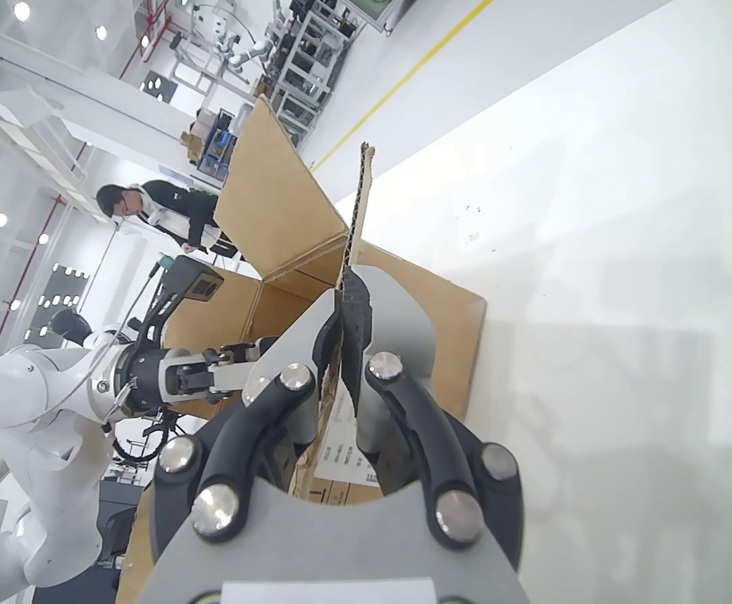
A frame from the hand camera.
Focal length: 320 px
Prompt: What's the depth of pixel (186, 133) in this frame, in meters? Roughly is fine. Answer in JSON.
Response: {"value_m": 5.41}

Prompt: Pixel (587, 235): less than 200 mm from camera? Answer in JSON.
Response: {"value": false}

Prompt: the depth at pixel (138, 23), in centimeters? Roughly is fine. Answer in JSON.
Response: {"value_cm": 551}

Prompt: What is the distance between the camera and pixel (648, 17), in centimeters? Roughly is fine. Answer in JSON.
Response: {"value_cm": 25}

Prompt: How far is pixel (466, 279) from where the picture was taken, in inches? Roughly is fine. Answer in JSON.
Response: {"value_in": 14}

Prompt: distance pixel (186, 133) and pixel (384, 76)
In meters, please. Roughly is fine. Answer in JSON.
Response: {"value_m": 4.44}

